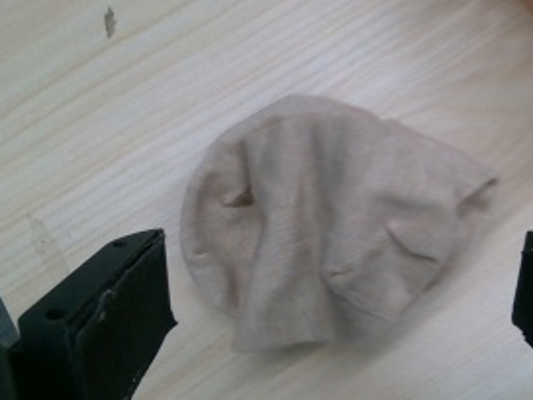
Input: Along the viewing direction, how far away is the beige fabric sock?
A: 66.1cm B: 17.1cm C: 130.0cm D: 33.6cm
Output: B
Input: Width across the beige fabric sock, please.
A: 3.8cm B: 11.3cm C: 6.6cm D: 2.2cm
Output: B
